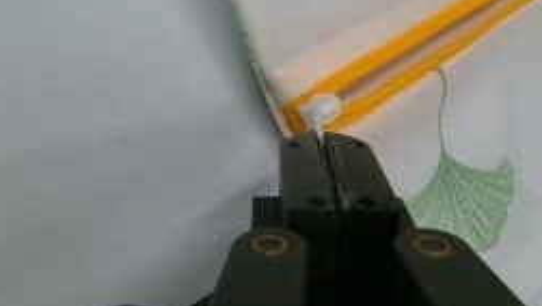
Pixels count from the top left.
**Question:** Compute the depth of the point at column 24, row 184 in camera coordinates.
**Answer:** Roughly 112 millimeters.

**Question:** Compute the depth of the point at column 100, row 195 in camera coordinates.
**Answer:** Roughly 118 millimeters.

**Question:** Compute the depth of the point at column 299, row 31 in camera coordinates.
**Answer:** Roughly 145 millimeters.

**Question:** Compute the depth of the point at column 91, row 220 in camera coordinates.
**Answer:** Roughly 116 millimeters.

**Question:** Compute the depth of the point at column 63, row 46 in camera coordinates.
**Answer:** Roughly 119 millimeters.

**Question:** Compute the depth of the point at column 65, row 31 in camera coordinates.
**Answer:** Roughly 120 millimeters.

